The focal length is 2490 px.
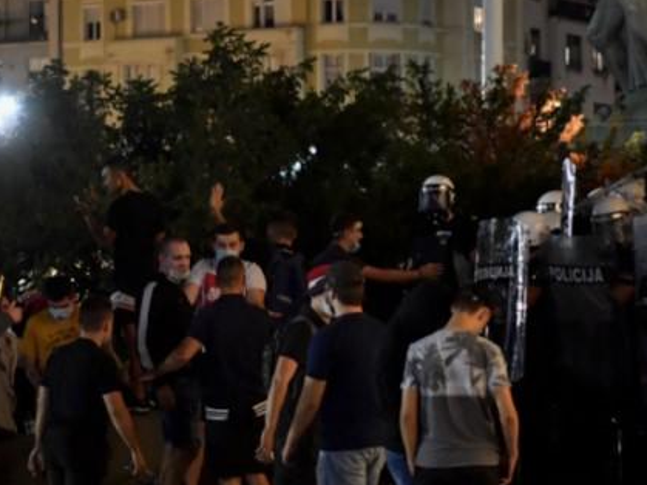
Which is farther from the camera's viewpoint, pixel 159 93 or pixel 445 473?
pixel 159 93

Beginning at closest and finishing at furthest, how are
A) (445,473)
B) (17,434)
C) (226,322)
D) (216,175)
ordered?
(445,473) < (226,322) < (17,434) < (216,175)

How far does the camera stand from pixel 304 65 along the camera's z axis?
22.8 meters

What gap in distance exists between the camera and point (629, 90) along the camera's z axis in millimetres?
25708

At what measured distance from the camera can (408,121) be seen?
22.7 m

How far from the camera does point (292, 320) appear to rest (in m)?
13.2

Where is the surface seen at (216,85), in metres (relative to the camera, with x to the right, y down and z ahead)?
(-0.89, -1.31, 20.94)

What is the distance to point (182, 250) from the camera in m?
15.9

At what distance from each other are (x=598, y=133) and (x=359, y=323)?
45.5ft

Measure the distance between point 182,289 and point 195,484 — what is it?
126 cm

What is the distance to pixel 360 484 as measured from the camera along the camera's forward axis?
40.5 feet

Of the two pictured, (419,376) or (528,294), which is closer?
(419,376)

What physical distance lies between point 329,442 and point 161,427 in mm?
4719

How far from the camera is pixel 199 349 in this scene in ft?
47.0

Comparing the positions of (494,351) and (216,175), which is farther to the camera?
(216,175)

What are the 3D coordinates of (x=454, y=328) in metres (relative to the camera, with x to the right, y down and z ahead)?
(0.59, 0.39, 11.32)

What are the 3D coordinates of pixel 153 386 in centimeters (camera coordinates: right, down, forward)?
(-103, 88, 1537)

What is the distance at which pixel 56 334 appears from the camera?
621 inches

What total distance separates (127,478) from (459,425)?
617 cm

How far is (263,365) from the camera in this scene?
1417 cm

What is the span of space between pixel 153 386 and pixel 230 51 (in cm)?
670

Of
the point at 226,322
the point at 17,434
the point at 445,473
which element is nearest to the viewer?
the point at 445,473

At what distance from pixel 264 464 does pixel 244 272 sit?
1.31m
